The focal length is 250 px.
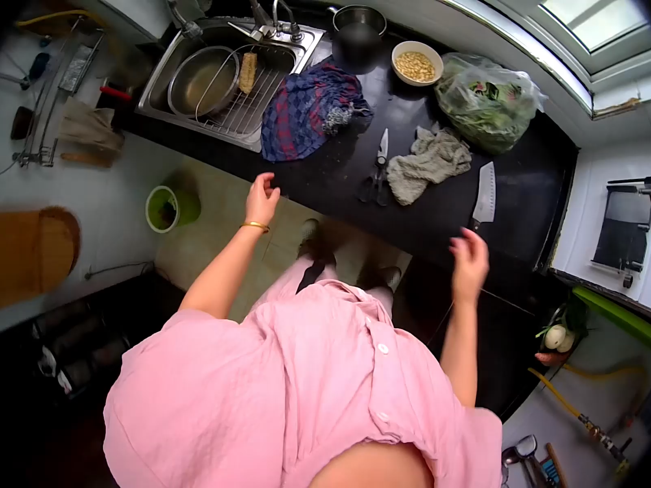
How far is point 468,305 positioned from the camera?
384 mm

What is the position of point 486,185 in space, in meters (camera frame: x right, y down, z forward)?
(0.433, -0.155, 0.559)

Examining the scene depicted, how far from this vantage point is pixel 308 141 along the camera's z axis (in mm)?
582

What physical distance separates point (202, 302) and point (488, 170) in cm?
72.7

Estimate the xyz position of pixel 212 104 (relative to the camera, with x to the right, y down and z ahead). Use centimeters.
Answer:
(-36.3, -43.8, 64.2)

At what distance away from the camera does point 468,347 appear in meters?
0.366

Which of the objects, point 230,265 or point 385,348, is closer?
point 385,348

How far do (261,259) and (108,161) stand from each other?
38.14 inches

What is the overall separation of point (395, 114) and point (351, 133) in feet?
4.096

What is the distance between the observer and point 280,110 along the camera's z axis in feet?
1.875

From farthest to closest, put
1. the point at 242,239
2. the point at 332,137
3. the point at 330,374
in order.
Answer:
1. the point at 332,137
2. the point at 242,239
3. the point at 330,374

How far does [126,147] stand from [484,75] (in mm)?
1223

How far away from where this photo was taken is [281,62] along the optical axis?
0.659 m

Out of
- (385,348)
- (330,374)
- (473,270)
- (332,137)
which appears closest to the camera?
(330,374)

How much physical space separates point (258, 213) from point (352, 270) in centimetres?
89.6

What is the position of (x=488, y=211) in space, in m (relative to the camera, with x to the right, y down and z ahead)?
(0.442, -0.083, 0.568)

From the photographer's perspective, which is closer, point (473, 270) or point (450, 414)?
point (450, 414)

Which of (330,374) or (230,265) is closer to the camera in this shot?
(330,374)

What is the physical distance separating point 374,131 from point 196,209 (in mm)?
1182

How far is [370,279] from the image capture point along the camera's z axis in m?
1.298

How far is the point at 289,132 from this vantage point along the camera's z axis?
58.0 cm

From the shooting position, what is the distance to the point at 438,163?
1.757ft

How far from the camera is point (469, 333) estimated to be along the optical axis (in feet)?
1.223
